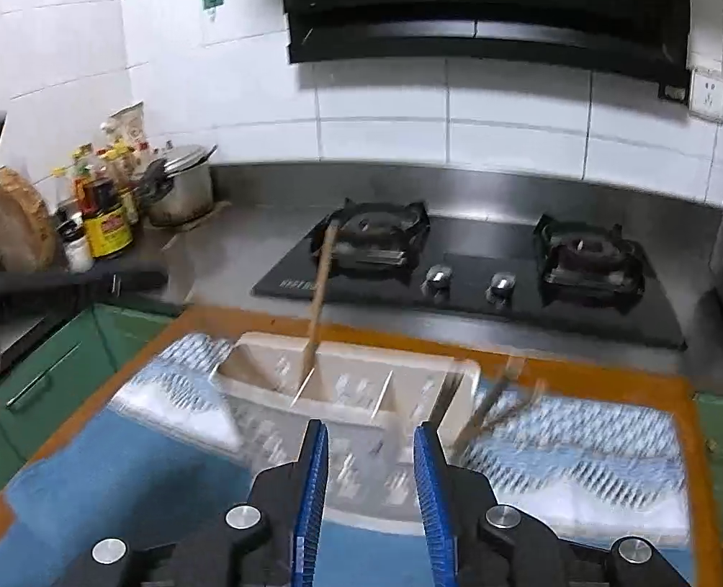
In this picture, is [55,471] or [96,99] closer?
[55,471]

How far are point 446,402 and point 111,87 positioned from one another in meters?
1.354

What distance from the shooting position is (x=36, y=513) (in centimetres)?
32.9

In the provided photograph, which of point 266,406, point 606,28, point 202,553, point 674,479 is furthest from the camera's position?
point 606,28

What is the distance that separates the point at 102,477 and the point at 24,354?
534mm

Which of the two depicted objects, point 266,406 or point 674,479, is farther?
point 674,479

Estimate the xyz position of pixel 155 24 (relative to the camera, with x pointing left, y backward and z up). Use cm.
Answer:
(60.8, -104.4, 81.2)

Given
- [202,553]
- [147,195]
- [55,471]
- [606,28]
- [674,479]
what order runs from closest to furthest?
1. [202,553]
2. [674,479]
3. [55,471]
4. [606,28]
5. [147,195]

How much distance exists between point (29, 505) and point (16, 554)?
0.062 metres

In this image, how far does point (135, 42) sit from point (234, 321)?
1.058 m

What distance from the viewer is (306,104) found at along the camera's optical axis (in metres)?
1.058

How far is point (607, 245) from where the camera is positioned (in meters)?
0.762

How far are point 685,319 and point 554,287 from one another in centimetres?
25.4

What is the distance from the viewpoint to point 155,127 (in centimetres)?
122.1

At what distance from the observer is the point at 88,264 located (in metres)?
0.944

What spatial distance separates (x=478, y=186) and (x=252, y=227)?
0.551 meters

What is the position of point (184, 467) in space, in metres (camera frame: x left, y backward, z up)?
(0.186, -0.413, -0.179)

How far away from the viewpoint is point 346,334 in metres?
0.624

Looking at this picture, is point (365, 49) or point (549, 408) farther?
point (365, 49)

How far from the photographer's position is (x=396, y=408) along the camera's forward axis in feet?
1.134

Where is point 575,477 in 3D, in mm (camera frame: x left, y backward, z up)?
(-206, -364, -174)

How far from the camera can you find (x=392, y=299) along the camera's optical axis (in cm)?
72.9

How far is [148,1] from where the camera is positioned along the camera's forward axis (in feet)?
3.303
